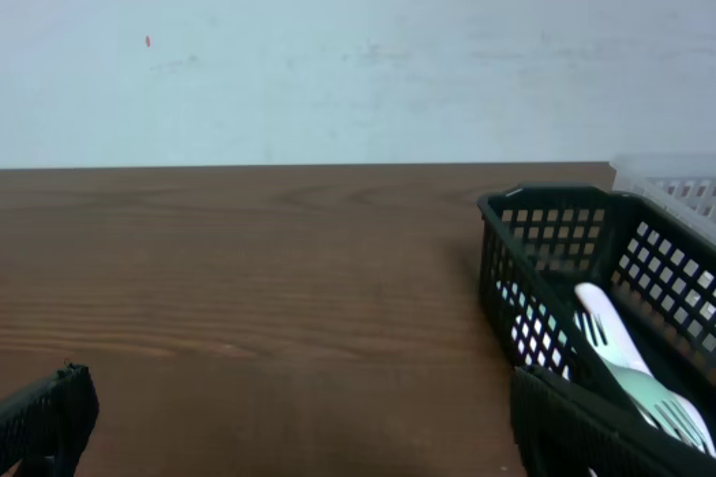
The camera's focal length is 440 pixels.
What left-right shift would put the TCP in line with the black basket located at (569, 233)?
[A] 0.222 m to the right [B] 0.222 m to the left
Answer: [A] 0.222 m to the right
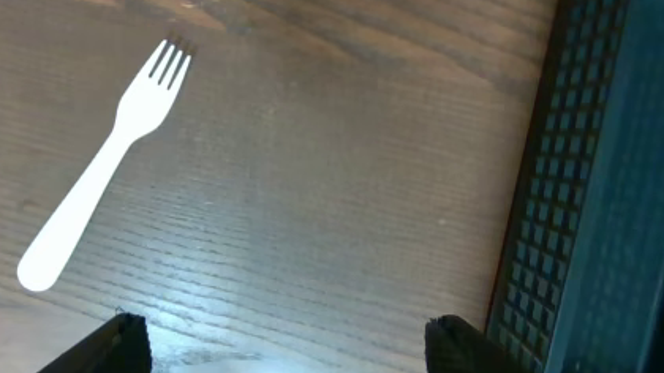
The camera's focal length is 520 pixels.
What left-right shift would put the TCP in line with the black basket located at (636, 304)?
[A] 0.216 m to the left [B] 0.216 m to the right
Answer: [B] 0.216 m to the right
